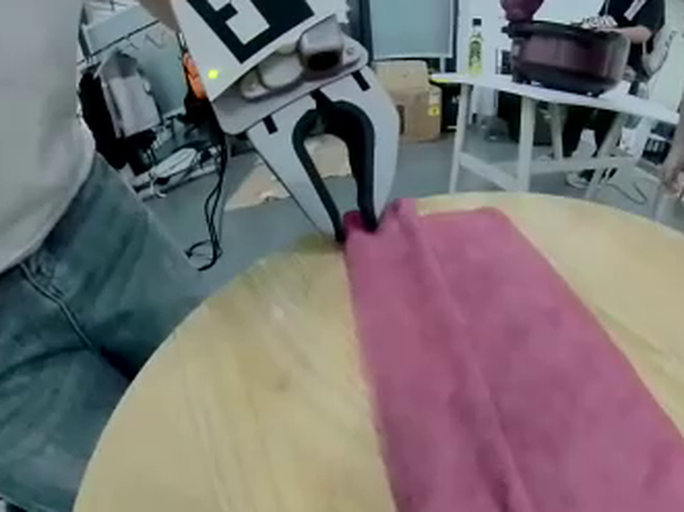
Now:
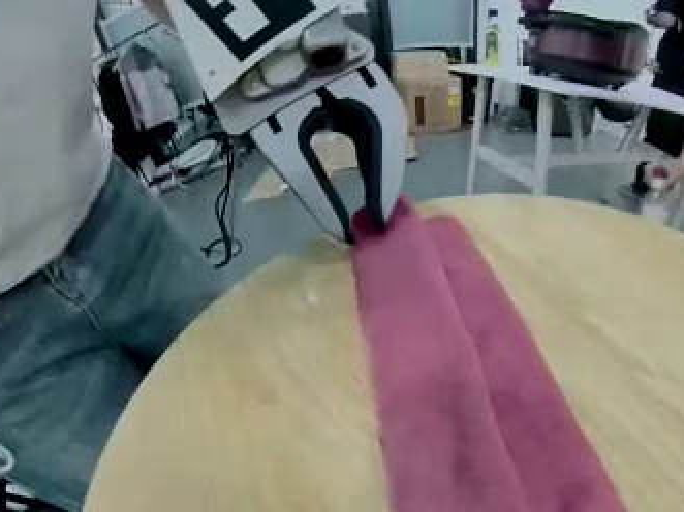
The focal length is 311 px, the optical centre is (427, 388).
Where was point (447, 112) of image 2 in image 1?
[426, 121]
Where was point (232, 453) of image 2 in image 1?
[232, 449]
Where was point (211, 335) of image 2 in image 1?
[204, 329]
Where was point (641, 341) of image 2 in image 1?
[645, 325]
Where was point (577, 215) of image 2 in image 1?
[571, 211]
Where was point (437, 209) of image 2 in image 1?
[433, 207]
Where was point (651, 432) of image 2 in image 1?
[665, 410]
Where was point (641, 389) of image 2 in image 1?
[651, 369]
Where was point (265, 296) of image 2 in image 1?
[261, 288]
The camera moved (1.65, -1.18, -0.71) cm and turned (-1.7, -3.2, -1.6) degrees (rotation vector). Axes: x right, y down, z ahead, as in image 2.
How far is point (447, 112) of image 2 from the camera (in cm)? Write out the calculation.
Same point in image 1: (426, 121)
Lens distortion: too large to triangulate
Depth ~ 168.4 cm
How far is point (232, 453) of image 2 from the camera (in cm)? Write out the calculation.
Same point in image 1: (232, 449)
Lens distortion: too large to triangulate
Depth ~ 15.1 cm
